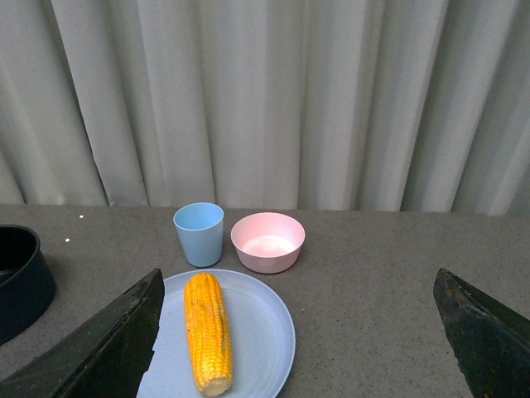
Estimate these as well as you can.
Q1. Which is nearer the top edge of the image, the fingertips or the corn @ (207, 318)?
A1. the fingertips

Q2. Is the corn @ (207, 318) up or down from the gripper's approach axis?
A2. down

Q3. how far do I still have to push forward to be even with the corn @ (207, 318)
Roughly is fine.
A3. 19 cm

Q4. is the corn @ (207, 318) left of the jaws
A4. yes

